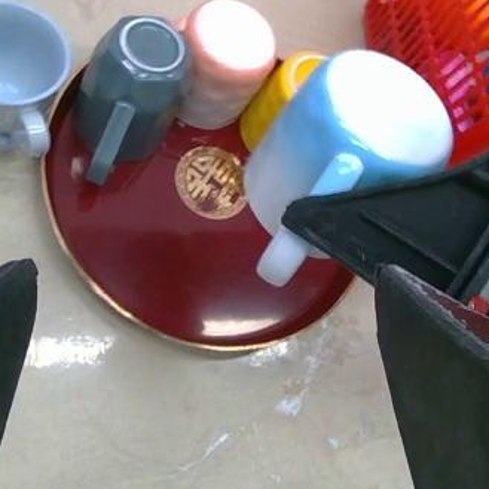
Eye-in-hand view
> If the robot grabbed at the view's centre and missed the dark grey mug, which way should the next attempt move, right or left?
Left
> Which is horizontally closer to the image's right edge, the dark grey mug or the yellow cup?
The yellow cup
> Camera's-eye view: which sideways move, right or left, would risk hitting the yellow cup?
Right
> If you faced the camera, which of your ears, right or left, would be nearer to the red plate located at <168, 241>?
Right
